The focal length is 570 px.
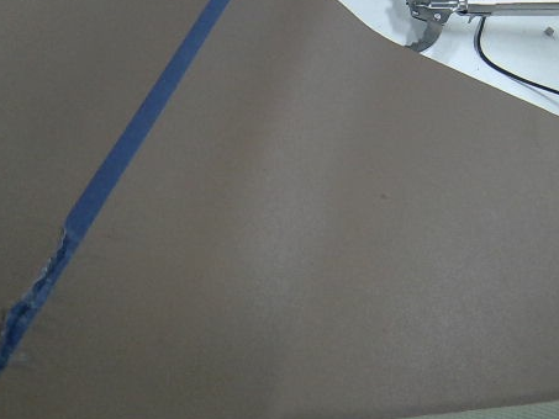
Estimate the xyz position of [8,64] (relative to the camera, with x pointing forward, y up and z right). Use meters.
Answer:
(0.270, 0.067, -0.126)

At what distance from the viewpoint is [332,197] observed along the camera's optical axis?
0.277 m

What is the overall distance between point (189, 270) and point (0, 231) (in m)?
0.075

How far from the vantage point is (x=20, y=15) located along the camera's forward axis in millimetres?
288

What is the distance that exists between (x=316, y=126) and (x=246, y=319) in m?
0.116

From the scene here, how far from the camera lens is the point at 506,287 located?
27.4 cm

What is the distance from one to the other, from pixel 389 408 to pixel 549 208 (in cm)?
15.6

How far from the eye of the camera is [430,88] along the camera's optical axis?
0.340m

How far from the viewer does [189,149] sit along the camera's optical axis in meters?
0.270

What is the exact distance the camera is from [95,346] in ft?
0.689

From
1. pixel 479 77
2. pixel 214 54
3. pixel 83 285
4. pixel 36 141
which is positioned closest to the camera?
pixel 83 285

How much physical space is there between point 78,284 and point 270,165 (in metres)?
0.105

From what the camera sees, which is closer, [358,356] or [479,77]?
[358,356]

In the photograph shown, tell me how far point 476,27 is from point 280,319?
456 millimetres

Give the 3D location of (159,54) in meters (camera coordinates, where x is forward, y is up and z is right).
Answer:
(0.298, 0.079, -0.061)

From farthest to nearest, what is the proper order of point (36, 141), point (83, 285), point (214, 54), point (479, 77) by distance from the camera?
point (479, 77), point (214, 54), point (36, 141), point (83, 285)

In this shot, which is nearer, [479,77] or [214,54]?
[214,54]

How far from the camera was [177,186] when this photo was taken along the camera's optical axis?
0.843 feet

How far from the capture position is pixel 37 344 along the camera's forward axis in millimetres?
205

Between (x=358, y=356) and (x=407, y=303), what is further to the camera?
(x=407, y=303)

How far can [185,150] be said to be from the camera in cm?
26.9

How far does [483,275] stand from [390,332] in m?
0.062

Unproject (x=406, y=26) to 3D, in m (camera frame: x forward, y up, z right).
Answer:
(0.544, 0.172, 0.119)
